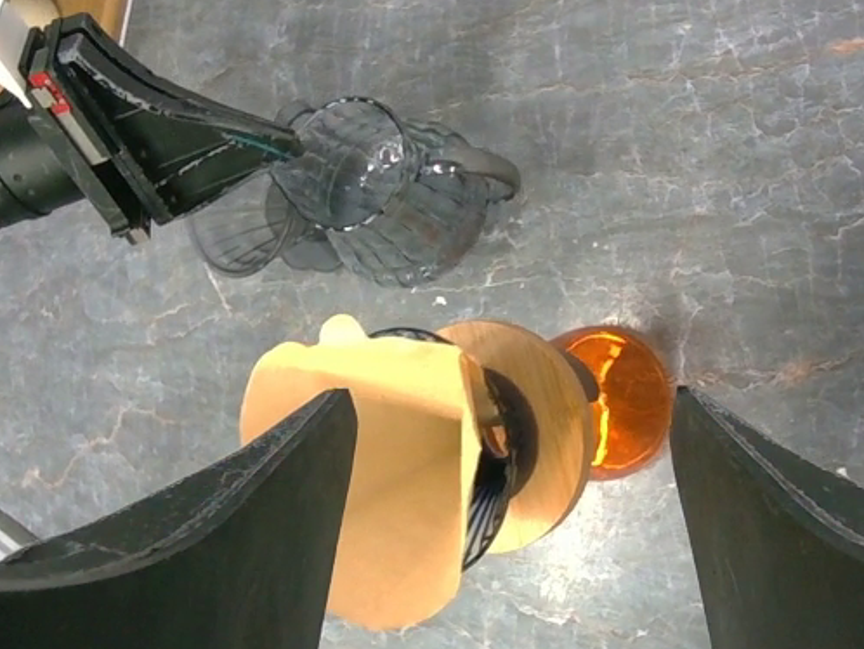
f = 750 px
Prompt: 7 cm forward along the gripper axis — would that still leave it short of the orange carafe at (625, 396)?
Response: yes

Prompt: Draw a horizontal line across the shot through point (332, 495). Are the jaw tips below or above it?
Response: above

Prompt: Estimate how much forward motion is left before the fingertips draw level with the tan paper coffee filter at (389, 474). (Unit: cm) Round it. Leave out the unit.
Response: 7

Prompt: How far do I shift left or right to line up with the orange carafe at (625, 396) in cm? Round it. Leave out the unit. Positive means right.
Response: 6

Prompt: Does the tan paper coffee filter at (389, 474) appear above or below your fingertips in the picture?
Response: below

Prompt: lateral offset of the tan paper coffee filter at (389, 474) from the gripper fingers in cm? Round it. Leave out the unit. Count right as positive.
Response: -5

